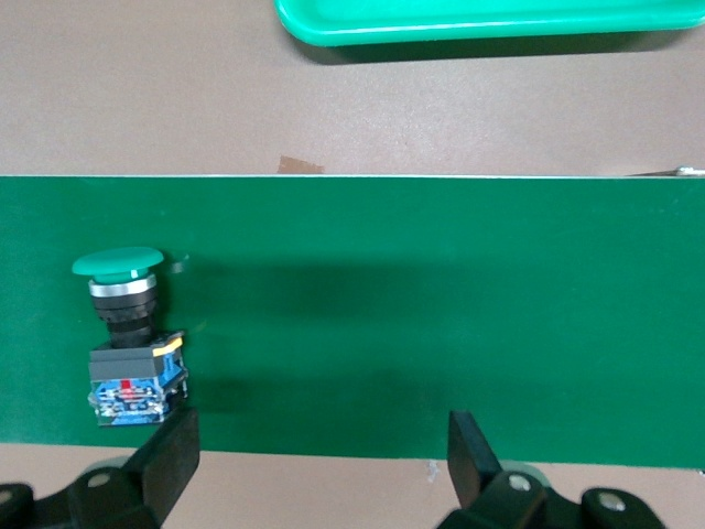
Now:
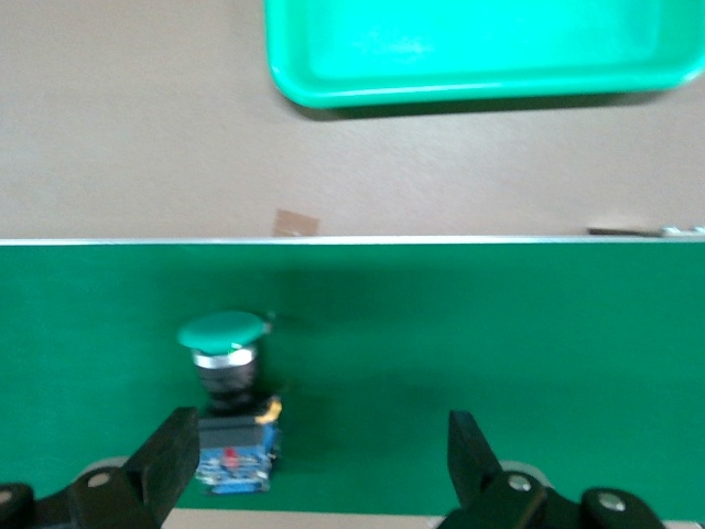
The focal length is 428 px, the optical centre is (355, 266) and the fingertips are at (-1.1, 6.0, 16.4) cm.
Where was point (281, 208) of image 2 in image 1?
[284, 155]
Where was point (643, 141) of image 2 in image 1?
[658, 88]
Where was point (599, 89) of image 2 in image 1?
[616, 28]
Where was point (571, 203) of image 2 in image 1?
[581, 152]
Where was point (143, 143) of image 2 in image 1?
[142, 85]
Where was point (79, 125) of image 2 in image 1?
[77, 65]
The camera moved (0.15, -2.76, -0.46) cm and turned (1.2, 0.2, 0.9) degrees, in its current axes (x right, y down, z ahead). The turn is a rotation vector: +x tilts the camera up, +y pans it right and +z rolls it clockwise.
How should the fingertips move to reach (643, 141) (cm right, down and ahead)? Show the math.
Match in image 1: (658, 88)
Lens distortion: small
With the camera's turn undone = (658, 88) rotated by (-1.2, -0.2, -0.9) degrees = (650, 94)
Shift in y = 94 - 141 = -47 px
Pixels from centre = 94 - 266 = -172 px
Depth = (focal length * move down - pixels from centre * move ahead) / shift = (428 * (-2.76) - (-172) * (-0.46)) / (-47) = (-1181.28 - 79.12) / (-47) = -1260.4 / (-47) = 26.8 cm
Right of the camera ≈ 18.3 cm
Down from the camera ≈ -7.9 cm
Offset = (right, down, depth) - fingertips = (18.3, -7.9, 26.8) - (-1.1, 6.0, 16.4) = (19.4, -13.9, 10.4) cm
Between the fingers? no
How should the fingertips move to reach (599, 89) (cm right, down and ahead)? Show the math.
Match in image 1: (616, 28)
Lens distortion: small
With the camera's turn undone = (616, 28) rotated by (-1.2, -0.2, -0.9) degrees = (607, 36)
Shift in y = 36 - 89 = -53 px
Pixels from centre = 36 - 266 = -230 px
Depth = (focal length * move down - pixels from centre * move ahead) / shift = (428 * (-2.76) - (-230) * (-0.46)) / (-53) = (-1181.28 - 105.8) / (-53) = -1287.08 / (-53) = 24.3 cm
Right of the camera ≈ 14.1 cm
Down from the camera ≈ -10.2 cm
Offset = (right, down, depth) - fingertips = (14.1, -10.2, 24.3) - (-1.1, 6.0, 16.4) = (15.2, -16.2, 7.9) cm
Between the fingers? no
